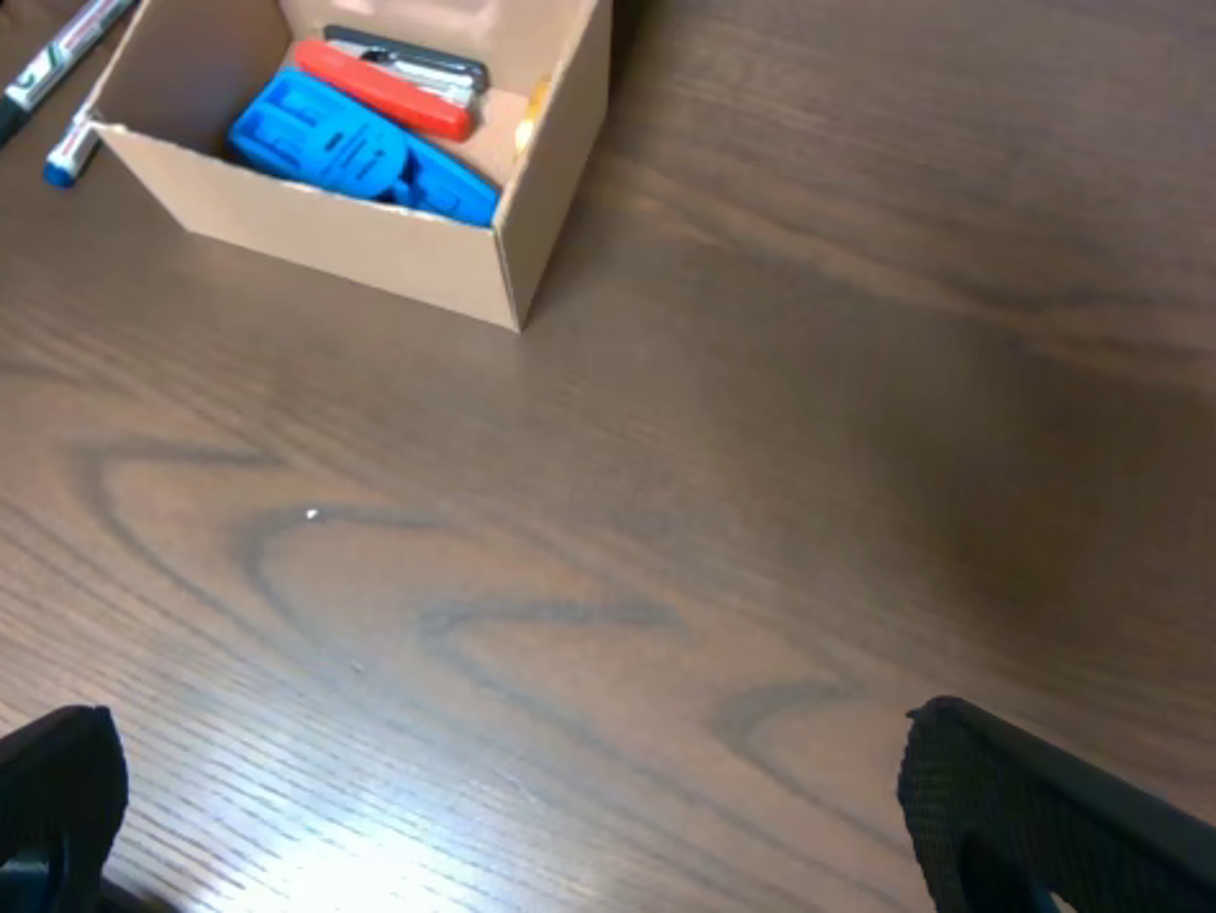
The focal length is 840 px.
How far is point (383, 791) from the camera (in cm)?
36.6
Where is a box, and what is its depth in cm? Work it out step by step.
Pixel: (206, 47)
Edge pixels: (126, 164), (583, 164)
Apparent span = 583 - 126 = 457 px
Real span ≈ 21.0 cm
Distance = focal length * real span / apparent span = 840 * 21.0 / 457 = 38.6 cm
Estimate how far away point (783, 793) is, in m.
0.35
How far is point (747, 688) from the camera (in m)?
0.36
